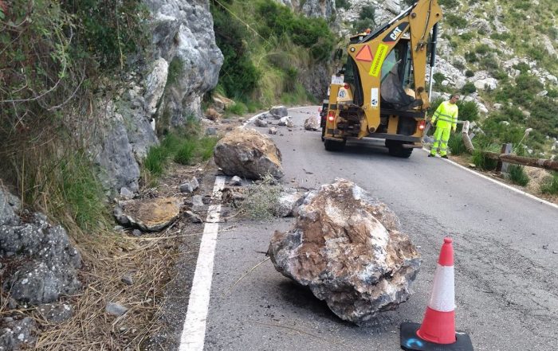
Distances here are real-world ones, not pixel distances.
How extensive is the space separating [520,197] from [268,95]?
18417 mm

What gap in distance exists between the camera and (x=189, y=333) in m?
3.47

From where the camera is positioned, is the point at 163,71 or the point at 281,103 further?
the point at 281,103

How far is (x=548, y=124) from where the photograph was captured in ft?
135

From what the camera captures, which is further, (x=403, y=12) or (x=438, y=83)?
(x=438, y=83)

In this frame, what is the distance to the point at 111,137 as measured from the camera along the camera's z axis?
20.1 feet

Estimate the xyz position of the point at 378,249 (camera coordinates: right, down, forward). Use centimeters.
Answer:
(77, 58, 383)

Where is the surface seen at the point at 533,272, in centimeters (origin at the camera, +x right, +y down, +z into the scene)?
(267, 102, 516)

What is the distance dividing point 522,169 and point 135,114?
8173mm

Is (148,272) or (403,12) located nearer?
(148,272)

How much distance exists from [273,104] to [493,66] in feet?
129

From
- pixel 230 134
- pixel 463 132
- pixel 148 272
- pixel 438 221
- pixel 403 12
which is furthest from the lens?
pixel 463 132

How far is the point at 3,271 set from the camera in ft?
11.3

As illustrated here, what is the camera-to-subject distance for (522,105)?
1829 inches

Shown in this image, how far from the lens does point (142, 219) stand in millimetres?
5582

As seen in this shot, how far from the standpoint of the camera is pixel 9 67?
11.0 feet

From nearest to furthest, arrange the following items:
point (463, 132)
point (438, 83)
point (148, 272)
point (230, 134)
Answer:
1. point (148, 272)
2. point (230, 134)
3. point (463, 132)
4. point (438, 83)

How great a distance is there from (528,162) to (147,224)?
791 cm

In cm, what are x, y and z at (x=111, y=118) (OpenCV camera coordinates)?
(-177, -60, 520)

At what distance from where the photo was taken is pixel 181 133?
10.9m

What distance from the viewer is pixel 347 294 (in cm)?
370

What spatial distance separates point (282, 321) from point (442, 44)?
6182 cm

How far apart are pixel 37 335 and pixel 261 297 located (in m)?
1.68
